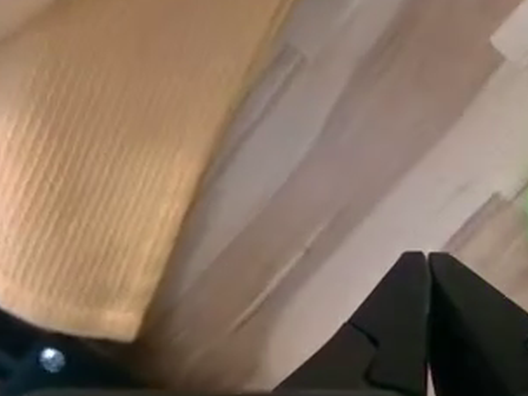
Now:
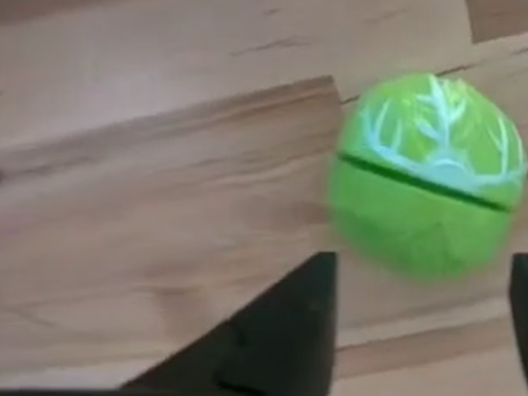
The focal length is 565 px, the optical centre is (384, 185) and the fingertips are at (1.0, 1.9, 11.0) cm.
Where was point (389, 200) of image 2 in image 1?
out of view
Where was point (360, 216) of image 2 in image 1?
out of view
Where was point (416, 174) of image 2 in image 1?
out of view
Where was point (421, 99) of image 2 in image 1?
out of view
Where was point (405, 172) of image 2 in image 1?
out of view
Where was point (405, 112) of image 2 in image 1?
out of view
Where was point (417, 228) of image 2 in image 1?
out of view
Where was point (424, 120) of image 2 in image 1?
out of view
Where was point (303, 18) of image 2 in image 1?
[459, 172]
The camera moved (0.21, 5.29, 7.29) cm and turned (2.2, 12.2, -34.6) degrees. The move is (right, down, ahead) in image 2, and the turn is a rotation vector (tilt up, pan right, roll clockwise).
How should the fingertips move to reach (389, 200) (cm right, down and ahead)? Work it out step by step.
Match in image 1: out of view, so can't triangulate
Estimated depth ≈ 13.1 cm
Right of the camera = (x - centre x) × depth / focal length = (389 - 384) × 13.1 / 565 = 0.1 cm
Down from the camera = (y - centre y) × depth / focal length = (200 - 185) × 13.1 / 565 = 0.3 cm
From the fingertips = (right, down, depth) - fingertips = (0.1, 0.3, 13.1) - (1.0, 1.9, 11.0) = (-0.9, -1.6, 2.1) cm
Would the fingertips close on that exact spot? no
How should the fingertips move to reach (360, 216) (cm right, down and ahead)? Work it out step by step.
Match in image 1: out of view, so can't triangulate
Estimated depth ≈ 13.4 cm
Right of the camera = (x - centre x) × depth / focal length = (360 - 384) × 13.4 / 565 = -0.6 cm
Down from the camera = (y - centre y) × depth / focal length = (216 - 185) × 13.4 / 565 = 0.7 cm
From the fingertips = (right, down, depth) - fingertips = (-0.6, 0.7, 13.4) - (1.0, 1.9, 11.0) = (-1.6, -1.2, 2.4) cm
Would the fingertips close on that exact spot? no
